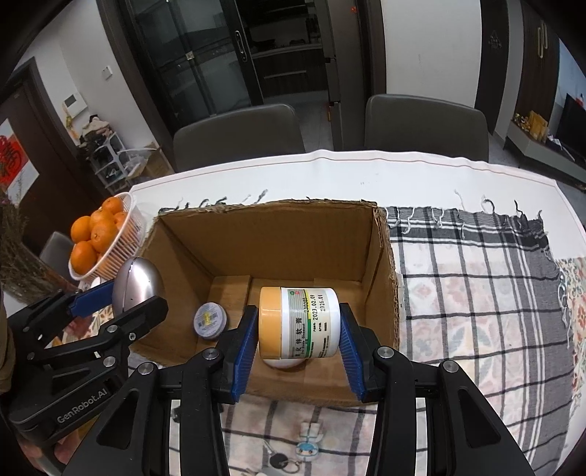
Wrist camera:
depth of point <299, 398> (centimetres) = 10.8
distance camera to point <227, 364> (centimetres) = 7.2
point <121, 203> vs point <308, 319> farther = point <121, 203>
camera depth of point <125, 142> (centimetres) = 125.1
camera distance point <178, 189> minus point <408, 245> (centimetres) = 20.1
